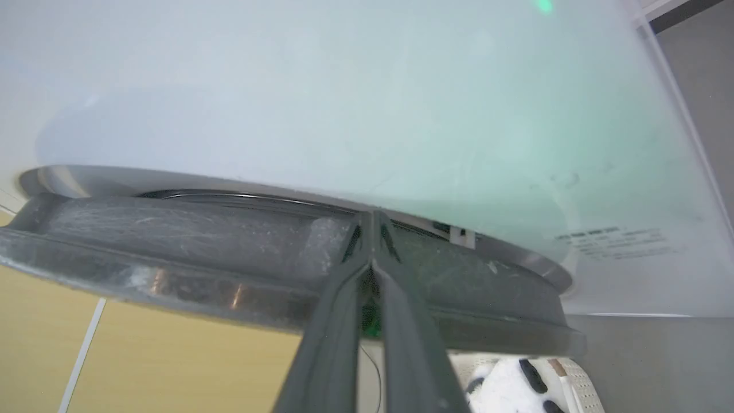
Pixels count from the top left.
How far is the surface at 520,380 away from the surface at 617,346?
=> 170 mm
How far into the scene is the surface at 520,380, counting from the camera?
=> 420 mm
In the actual world, the surface at 485,380 is how far from the surface at 603,359?
=> 190 mm
In this picture, how far from the camera is the surface at 660,334?
=> 394 mm
Distance from camera to the surface at 479,387: does it exceed 980 mm? Return a boolean.
=> false
What distance is the surface at 603,359 from the camera at?
=> 439 mm
What is the distance between the camera and the surface at 617,346?
=> 431 mm
How much distance separates the camera from the surface at 485,380?
=> 486 mm
